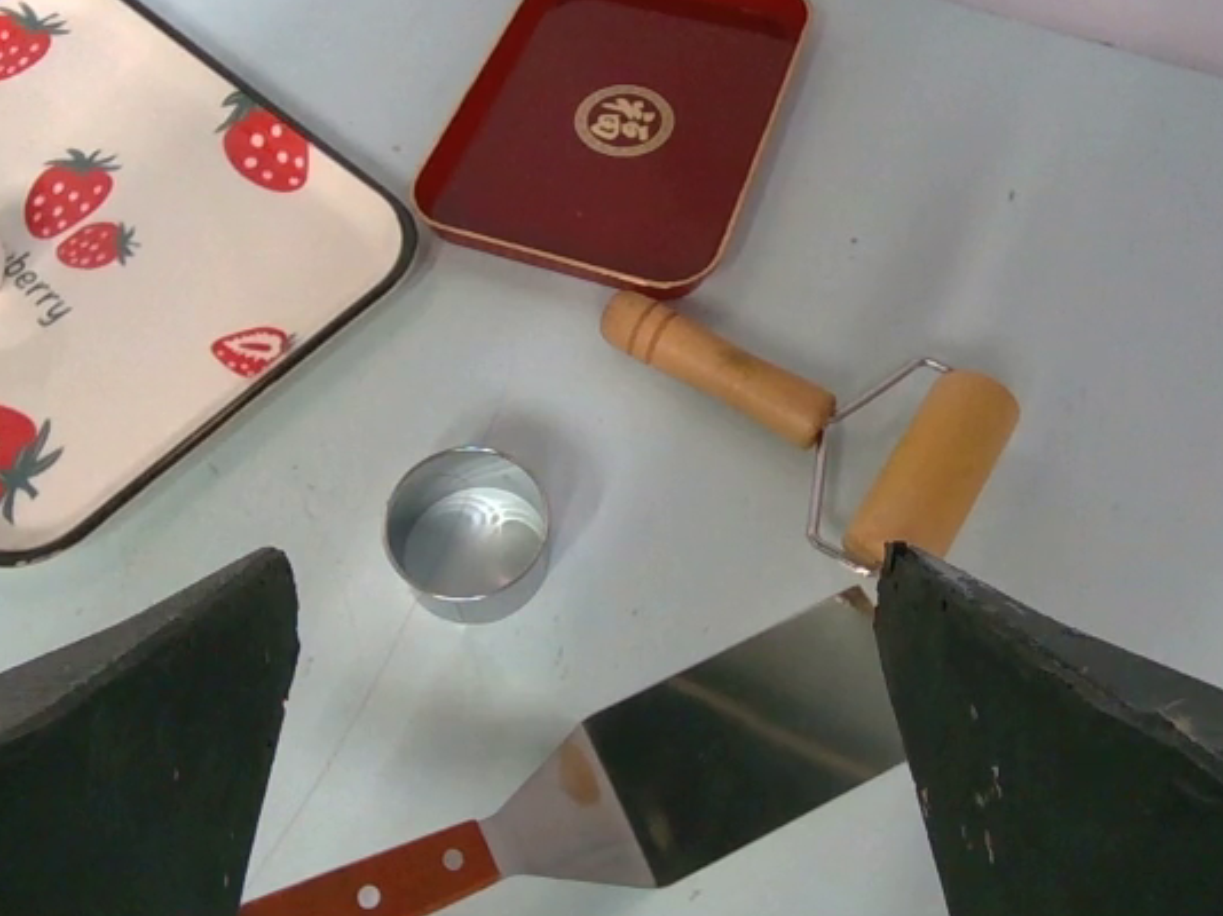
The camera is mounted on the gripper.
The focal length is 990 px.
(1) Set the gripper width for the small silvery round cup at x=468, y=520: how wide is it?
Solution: 7.1 cm
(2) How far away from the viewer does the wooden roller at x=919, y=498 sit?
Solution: 40.5 cm
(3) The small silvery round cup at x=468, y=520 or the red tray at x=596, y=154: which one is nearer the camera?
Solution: the small silvery round cup
